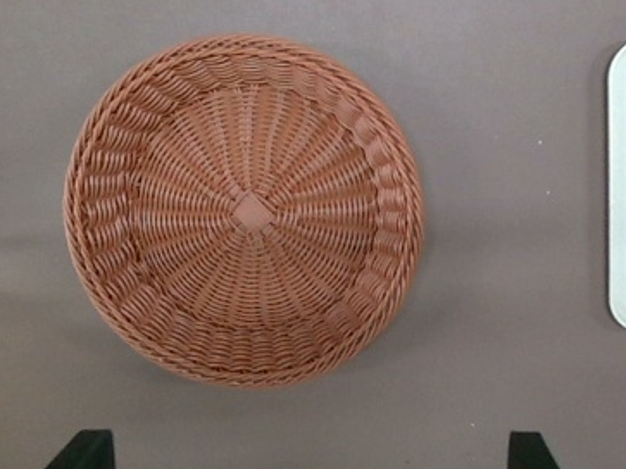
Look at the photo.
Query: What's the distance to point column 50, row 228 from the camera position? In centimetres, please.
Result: 62.0
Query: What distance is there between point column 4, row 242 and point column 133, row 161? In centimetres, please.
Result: 14.8
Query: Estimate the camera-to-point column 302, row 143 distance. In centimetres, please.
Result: 57.6
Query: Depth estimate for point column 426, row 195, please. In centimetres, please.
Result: 59.2
